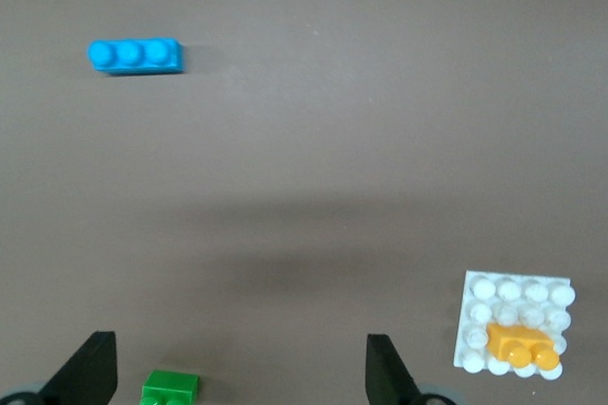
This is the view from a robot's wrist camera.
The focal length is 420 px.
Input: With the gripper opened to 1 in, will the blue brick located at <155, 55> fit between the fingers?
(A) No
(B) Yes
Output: (A)
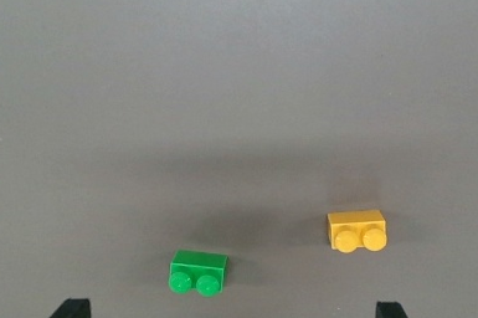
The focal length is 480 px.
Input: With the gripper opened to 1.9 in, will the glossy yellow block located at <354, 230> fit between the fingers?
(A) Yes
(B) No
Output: (B)
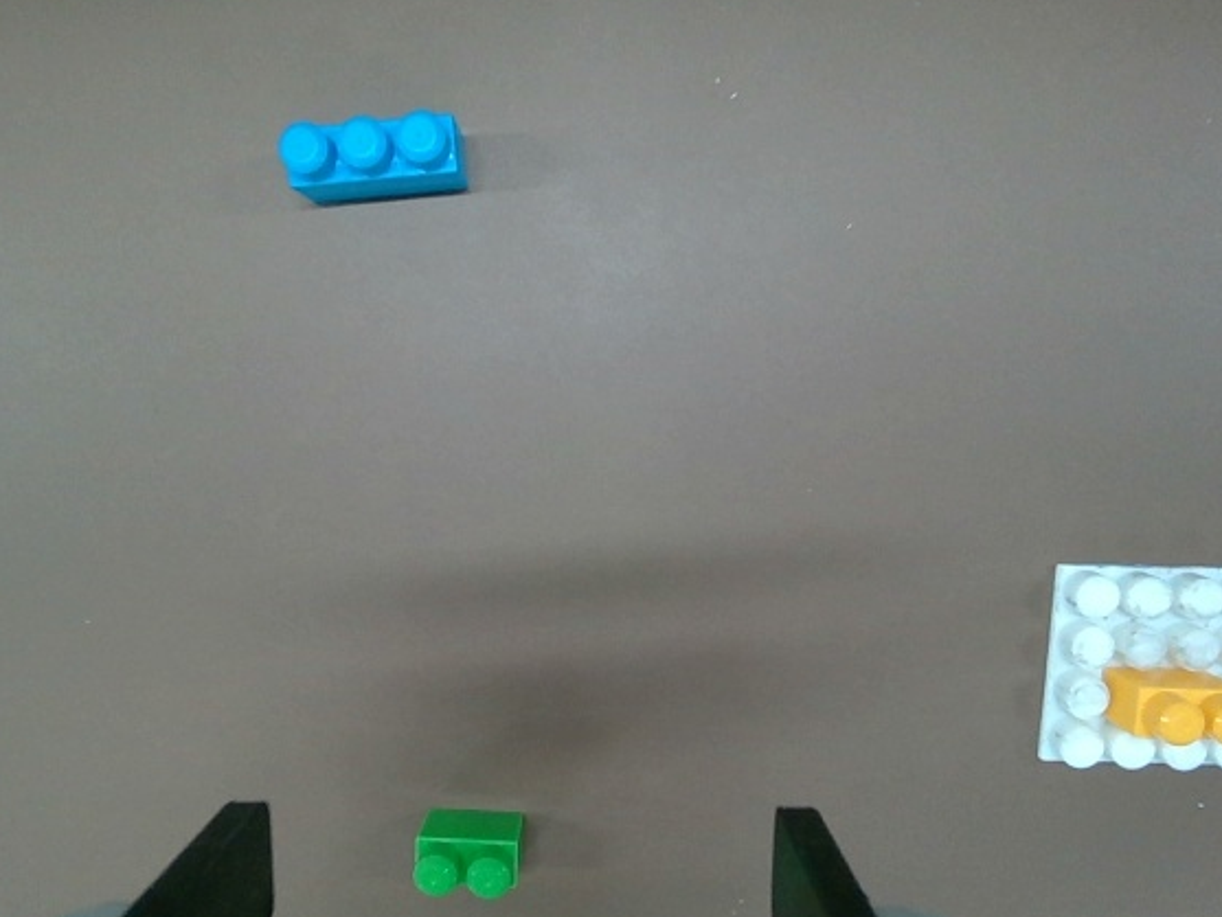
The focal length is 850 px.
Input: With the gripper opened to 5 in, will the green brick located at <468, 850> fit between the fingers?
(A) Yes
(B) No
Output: (A)
